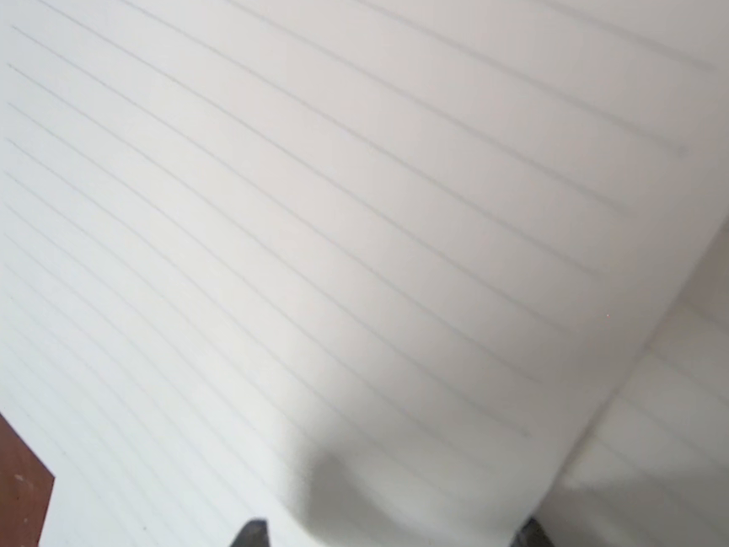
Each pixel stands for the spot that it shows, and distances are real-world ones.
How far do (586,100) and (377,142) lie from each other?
29 millimetres

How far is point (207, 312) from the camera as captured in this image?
112 millimetres

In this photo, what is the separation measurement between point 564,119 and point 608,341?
2.9cm

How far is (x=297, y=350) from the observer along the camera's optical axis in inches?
4.11

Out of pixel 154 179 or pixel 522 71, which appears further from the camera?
pixel 154 179

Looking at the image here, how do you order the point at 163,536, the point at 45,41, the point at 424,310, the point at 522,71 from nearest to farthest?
the point at 522,71 < the point at 424,310 < the point at 45,41 < the point at 163,536

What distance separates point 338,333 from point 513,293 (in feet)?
0.11

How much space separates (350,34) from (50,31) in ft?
0.22

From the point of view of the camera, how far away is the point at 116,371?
0.14m

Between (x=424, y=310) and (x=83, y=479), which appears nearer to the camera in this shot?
(x=424, y=310)

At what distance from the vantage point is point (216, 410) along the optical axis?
4.77 inches

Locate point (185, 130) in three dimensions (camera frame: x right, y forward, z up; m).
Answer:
(-0.030, 0.099, 0.023)

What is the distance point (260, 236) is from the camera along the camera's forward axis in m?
0.10

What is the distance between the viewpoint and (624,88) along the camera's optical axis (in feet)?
0.21

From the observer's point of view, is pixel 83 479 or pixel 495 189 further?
pixel 83 479

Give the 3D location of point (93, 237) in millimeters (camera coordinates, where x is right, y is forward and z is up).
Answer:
(-56, 124, 8)

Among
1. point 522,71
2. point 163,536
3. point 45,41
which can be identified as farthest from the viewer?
point 163,536

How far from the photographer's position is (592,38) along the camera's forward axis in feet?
0.21

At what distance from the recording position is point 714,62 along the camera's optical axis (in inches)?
2.29

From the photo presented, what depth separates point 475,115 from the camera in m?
0.07

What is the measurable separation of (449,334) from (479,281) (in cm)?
1.0

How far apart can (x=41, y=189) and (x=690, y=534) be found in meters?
0.14

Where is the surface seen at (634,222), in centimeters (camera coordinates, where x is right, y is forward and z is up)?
(3.4, 6.9, 0.6)
